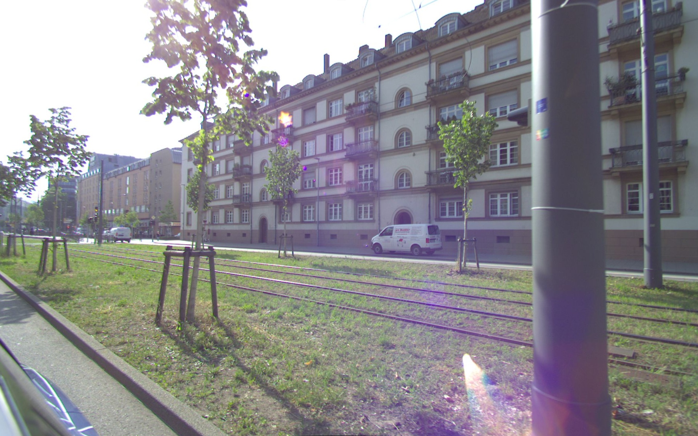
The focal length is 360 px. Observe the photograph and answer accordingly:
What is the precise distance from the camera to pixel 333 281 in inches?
498

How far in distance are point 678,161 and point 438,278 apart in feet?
47.5

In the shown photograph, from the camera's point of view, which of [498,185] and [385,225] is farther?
[385,225]

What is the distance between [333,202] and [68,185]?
75.0ft

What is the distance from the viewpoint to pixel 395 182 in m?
28.8

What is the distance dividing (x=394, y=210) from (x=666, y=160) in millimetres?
16295

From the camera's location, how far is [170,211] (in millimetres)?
70980

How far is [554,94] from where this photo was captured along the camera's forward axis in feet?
6.34

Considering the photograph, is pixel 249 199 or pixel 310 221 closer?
pixel 310 221

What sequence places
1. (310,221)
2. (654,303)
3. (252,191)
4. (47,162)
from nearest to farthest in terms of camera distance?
(654,303)
(47,162)
(310,221)
(252,191)

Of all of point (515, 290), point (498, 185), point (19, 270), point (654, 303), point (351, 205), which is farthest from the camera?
point (351, 205)

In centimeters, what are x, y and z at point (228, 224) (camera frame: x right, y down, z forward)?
(-1496, 100, 4698)

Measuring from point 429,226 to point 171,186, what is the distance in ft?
223

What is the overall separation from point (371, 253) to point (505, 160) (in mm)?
10499

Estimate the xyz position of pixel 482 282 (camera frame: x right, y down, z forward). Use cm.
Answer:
(451, 206, 1177)

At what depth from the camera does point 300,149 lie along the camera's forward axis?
36.8m

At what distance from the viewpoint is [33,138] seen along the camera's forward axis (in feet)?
37.9

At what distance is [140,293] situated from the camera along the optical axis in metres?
10.2

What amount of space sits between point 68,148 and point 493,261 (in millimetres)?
20393

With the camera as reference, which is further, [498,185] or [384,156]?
[384,156]

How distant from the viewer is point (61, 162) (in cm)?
1174

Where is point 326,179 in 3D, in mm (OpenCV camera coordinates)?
(-1621, -3391, 34173)

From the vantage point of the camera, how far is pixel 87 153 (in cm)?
1253
